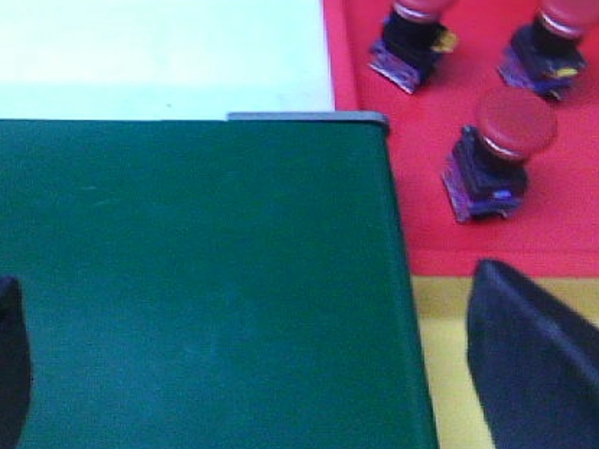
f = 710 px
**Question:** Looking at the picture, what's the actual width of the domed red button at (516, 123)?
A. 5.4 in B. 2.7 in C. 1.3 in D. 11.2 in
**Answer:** C. 1.3 in

